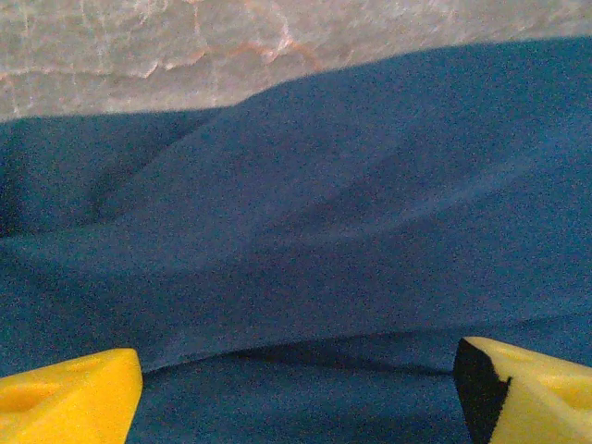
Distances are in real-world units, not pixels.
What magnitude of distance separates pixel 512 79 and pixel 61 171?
0.14 m

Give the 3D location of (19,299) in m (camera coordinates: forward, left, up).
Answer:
(0.104, 0.078, -0.022)

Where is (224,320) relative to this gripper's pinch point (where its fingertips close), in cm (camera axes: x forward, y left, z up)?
(2.0, 2.2, 0.4)

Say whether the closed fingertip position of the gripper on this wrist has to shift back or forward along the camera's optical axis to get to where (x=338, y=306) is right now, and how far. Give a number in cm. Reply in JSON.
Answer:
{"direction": "forward", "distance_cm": 2.1}

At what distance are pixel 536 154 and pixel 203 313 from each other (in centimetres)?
11.3

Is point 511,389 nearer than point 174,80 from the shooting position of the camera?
Yes

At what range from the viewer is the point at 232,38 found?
4.54 inches

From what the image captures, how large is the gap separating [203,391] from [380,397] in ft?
0.19

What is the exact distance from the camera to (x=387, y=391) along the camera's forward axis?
0.12 m

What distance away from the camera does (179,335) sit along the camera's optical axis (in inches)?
4.39

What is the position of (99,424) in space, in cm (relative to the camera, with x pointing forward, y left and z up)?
(7.6, 4.1, -4.3)

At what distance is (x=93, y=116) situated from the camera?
0.11 metres

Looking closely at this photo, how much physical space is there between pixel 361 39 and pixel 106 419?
125 millimetres

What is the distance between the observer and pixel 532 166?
4.35 inches

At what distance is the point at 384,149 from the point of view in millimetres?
110

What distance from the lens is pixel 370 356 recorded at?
0.12 m

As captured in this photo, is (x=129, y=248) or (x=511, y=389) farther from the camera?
(x=129, y=248)

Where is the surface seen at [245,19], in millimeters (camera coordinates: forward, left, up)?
(115, 15, 65)

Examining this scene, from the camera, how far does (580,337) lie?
0.12 metres

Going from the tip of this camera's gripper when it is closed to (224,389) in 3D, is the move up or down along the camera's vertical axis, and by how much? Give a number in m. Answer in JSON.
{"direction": "down", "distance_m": 0.019}

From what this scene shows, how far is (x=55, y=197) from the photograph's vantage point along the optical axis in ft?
0.37

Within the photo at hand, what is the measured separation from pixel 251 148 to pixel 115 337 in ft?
0.23

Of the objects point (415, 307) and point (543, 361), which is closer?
point (543, 361)

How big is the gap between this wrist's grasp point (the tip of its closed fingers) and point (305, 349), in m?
0.03

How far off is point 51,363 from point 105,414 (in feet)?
0.13
